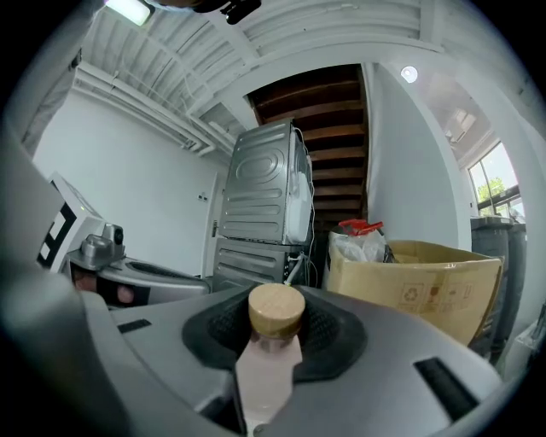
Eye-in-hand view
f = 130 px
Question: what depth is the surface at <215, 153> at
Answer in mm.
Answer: Roughly 2287 mm

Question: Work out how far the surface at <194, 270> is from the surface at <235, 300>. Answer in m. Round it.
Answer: Roughly 2.57 m

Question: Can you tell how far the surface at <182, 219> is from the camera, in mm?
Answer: Roughly 1860 mm

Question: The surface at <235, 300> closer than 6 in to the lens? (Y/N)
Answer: Y

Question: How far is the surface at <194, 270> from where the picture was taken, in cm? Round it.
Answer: Roughly 205 cm

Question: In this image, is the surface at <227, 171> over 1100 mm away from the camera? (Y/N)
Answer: Y

